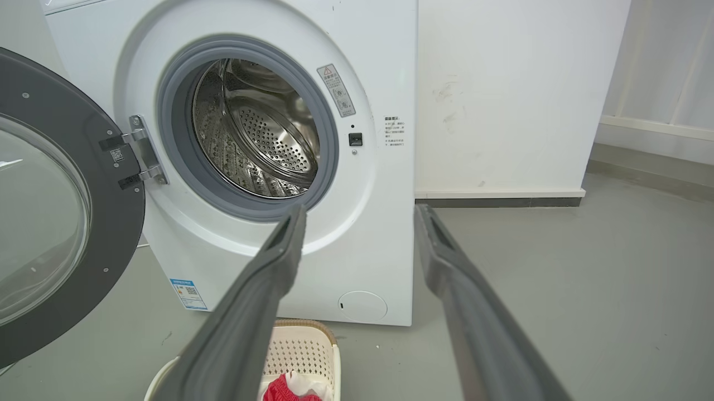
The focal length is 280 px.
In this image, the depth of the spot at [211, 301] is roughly 70.8 cm.
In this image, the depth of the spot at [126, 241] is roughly 50.6 cm.
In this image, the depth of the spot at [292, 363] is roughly 58.2 cm.
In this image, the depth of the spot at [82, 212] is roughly 43.9 cm.
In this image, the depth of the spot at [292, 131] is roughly 86.2 cm.
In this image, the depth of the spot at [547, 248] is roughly 86.9 cm.
